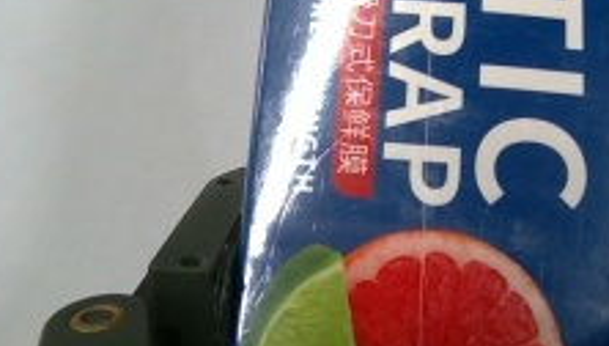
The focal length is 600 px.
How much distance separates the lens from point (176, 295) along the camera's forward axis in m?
0.075

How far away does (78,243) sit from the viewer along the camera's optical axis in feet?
0.666

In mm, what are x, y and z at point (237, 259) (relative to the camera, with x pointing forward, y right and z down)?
(83, -9, 12)

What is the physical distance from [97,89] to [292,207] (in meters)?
0.158

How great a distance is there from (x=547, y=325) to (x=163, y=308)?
0.048 metres

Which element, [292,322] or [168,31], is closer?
[292,322]

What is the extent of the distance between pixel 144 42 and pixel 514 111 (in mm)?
167

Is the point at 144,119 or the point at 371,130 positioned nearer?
the point at 371,130

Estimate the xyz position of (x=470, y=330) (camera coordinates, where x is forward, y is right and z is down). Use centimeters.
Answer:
(7.1, 2.1, 1.9)

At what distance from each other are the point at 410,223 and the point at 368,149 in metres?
0.011

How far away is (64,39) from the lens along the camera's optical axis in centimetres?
22.0

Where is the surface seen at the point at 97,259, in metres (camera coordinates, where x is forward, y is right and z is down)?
(0.201, -0.067, 0.028)

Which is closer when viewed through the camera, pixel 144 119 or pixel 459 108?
pixel 459 108

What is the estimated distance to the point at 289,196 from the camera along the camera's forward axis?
0.077 meters

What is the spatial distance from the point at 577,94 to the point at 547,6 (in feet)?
0.044

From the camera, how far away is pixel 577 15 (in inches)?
3.17

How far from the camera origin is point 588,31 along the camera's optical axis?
8.0 cm

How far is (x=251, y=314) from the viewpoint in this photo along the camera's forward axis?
7.4cm

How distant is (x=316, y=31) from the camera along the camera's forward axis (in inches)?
3.27

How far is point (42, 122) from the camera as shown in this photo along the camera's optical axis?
0.213 metres

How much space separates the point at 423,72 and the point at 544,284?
0.105 ft
